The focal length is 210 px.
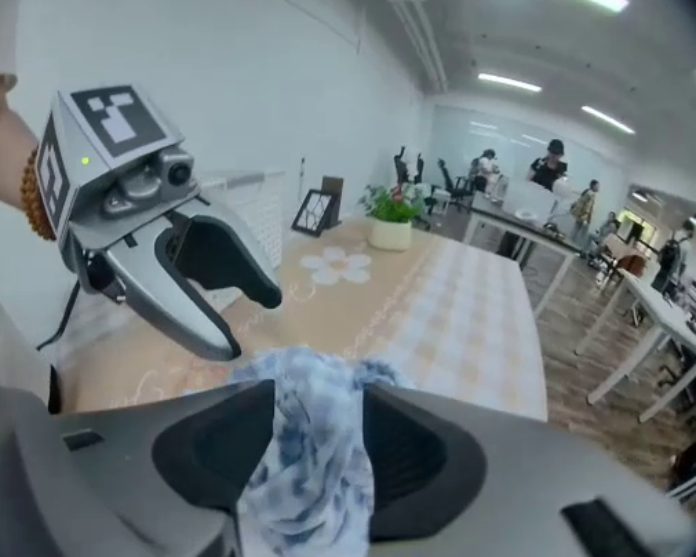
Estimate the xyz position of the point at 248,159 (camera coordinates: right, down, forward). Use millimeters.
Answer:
(-608, -754, 1102)

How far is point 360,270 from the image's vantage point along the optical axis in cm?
47.4

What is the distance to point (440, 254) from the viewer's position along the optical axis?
1.923 ft

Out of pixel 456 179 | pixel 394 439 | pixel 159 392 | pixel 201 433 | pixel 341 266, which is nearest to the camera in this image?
pixel 201 433

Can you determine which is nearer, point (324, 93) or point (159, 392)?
point (159, 392)

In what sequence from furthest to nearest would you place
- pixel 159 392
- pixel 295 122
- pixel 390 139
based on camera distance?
pixel 390 139 > pixel 295 122 > pixel 159 392

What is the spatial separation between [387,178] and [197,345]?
3261 millimetres

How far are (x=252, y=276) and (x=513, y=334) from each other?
440mm

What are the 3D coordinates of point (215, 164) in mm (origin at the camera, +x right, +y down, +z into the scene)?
(-730, -646, 938)

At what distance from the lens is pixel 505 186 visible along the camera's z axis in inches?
60.03

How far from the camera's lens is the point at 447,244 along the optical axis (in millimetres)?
650

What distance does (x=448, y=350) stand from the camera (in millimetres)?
303

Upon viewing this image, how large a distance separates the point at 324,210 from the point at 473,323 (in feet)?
1.63

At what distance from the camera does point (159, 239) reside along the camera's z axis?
3.68 inches

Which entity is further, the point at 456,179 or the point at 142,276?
the point at 456,179

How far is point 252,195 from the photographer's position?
0.982 ft

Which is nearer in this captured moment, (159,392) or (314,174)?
(159,392)

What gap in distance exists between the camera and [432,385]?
25.4 centimetres

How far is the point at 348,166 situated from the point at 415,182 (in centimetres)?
119.1

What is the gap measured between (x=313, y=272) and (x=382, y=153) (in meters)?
2.69

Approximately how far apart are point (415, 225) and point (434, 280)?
2559 mm

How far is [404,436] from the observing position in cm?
6.6

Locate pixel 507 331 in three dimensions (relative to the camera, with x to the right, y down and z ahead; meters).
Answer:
(0.303, 0.099, 0.343)
